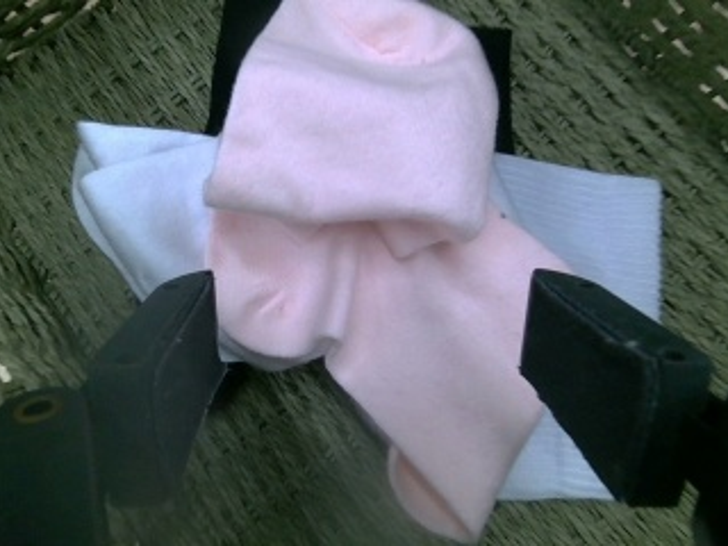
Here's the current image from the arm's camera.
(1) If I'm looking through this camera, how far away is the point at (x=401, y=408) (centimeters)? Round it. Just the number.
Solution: 16
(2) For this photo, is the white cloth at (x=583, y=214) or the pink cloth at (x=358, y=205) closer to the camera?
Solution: pink cloth
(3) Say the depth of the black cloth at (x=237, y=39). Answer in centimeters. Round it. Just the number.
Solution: 20
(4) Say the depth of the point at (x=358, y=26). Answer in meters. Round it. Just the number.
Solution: 0.17
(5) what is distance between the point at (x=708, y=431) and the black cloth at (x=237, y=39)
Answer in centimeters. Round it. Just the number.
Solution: 20
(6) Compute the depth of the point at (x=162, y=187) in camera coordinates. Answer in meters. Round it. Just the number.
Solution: 0.15
